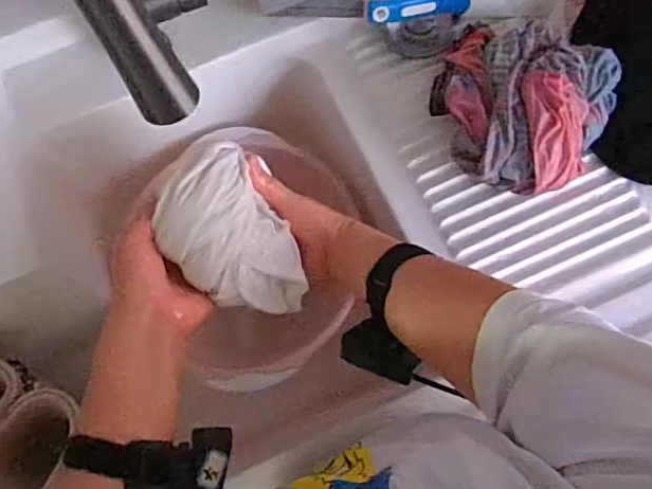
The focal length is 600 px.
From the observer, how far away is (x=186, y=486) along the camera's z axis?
0.42 m

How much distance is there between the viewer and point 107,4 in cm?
29.1

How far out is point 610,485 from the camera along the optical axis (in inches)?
10.62

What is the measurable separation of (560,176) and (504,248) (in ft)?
0.28

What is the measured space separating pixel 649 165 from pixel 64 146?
1.962 ft

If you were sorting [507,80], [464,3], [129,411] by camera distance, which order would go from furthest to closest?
[464,3]
[507,80]
[129,411]

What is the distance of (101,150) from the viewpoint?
0.67m

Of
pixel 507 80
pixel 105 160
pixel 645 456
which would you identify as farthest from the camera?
pixel 105 160

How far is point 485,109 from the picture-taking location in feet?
1.79

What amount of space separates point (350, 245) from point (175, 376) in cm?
19.3

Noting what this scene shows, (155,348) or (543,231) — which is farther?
(543,231)

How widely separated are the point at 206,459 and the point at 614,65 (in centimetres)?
48.6

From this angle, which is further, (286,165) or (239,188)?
(286,165)

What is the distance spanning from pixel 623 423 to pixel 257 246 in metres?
0.30

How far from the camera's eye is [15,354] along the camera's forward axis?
644 millimetres

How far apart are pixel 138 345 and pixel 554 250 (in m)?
0.39

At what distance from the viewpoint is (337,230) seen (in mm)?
544

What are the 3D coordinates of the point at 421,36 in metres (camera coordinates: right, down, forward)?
(0.103, -0.223, 0.636)

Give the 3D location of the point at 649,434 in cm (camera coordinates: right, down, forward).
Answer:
(15.9, 9.3, 28.6)

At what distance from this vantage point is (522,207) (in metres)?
0.56

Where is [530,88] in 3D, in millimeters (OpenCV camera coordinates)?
(184, -140, 528)

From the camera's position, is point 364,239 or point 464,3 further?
point 464,3

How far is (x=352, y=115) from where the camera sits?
0.62 metres
